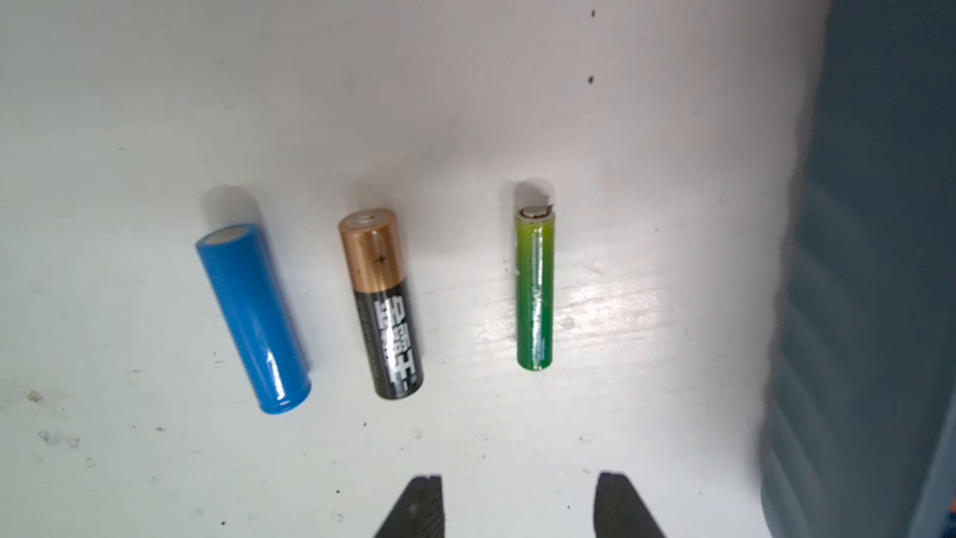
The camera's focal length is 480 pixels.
Relative to where the gripper currently aims, the blue battery at (252, 317) lies 6.8 cm left and 1.6 cm up.
